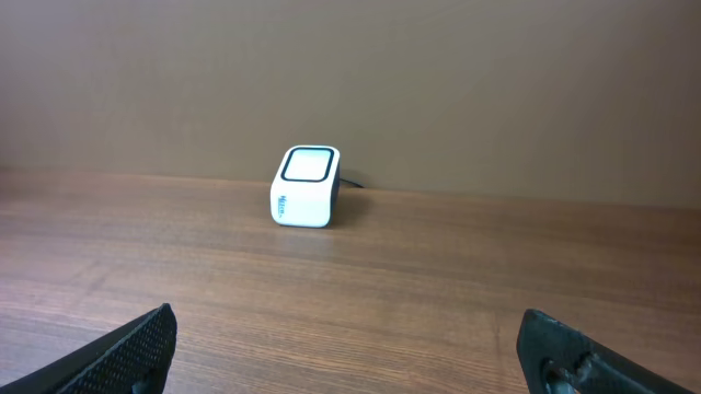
The surface at <76, 175> and the surface at <433, 194>: which is further from the camera?
The surface at <76, 175>
The surface at <555, 337> and the surface at <66, 277>: which is further from the camera?
The surface at <66, 277>
The surface at <573, 147> and the surface at <49, 109>: which is further from the camera?
The surface at <49, 109>
What's the depth to the surface at <576, 194>? A rough figure will do.
Approx. 57cm
What distance separates the surface at <576, 194> from the surface at <49, 109>? A rough figure will do.
Approx. 100cm
Please give distance of the surface at <555, 337> from the surface at <433, 194>. A rough figure will do.
Approx. 55cm
